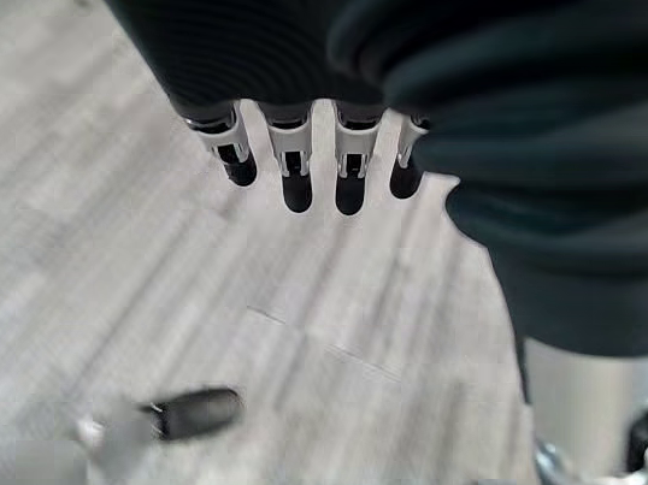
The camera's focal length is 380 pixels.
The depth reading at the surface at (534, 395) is 8.6 cm.
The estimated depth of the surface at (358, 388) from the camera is 58.8 cm.
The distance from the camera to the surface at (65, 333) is 52.3 cm.
